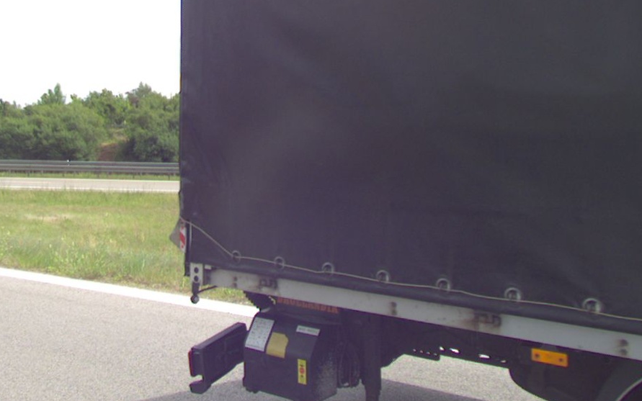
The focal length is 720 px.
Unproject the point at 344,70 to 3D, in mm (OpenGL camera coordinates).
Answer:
(89, 509, -2930)

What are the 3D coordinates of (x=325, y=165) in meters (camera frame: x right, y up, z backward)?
(0.01, 0.14, -2.95)

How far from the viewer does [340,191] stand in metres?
2.90

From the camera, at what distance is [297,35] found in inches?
118

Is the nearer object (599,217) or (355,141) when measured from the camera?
(599,217)

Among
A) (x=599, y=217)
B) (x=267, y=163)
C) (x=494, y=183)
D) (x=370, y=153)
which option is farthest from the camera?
(x=267, y=163)

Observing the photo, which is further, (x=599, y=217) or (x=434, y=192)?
(x=434, y=192)

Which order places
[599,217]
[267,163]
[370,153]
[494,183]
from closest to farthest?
[599,217] < [494,183] < [370,153] < [267,163]

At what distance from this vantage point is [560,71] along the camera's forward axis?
2525mm

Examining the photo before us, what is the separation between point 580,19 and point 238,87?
4.37 feet

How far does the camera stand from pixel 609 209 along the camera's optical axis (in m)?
2.44

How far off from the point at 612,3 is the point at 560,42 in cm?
18

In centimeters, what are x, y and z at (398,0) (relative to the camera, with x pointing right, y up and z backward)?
(28, 74, -277)

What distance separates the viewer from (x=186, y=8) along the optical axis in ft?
10.5

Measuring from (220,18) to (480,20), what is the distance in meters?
1.19

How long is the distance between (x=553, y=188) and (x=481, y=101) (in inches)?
14.3

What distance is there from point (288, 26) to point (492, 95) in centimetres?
87

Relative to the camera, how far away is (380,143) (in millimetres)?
2780

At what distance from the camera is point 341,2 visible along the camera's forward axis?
9.49ft

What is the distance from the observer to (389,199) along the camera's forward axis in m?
2.78

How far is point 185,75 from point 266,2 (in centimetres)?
53

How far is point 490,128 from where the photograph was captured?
2.65m

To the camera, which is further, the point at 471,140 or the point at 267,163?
the point at 267,163
